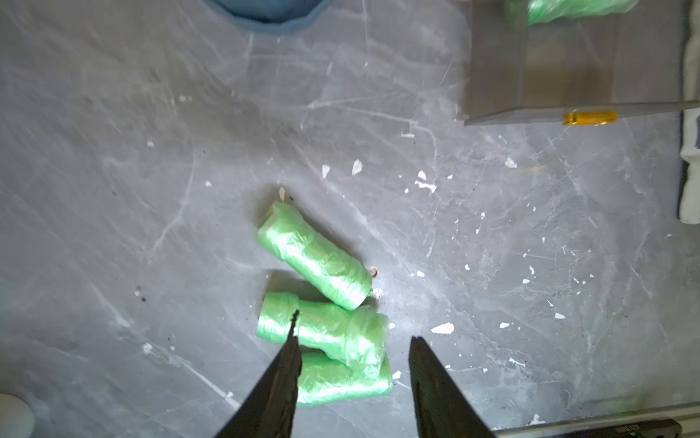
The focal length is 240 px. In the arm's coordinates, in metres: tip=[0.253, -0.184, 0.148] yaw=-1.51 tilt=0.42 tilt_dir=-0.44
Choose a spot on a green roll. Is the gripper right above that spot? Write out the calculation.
Green roll: pixel (331, 269)
Going straight down, the gripper lands at: (324, 264)
Error right in the image ≈ 0.007 m
Error up in the image ≈ -0.004 m
Image right, in the arm's axes = (cos(yaw), sin(yaw)) = (cos(-1.51), sin(-1.51)) = (0.061, -0.998)
Image up, in the arm's axes = (-sin(yaw), cos(yaw)) = (0.998, 0.061)
Move = error right × image right + error up × image up = 0.007 × (0.061, -0.998) + (-0.004) × (0.998, 0.061) = (-0.004, -0.007) m
Goal = tip + move = (0.253, -0.184) + (-0.004, -0.007) = (0.249, -0.191) m
Length of the move = √((-0.004)² + (-0.007)²) = 0.008 m
Lined up (within 0.02 m)? 0.008 < 0.02, so yes
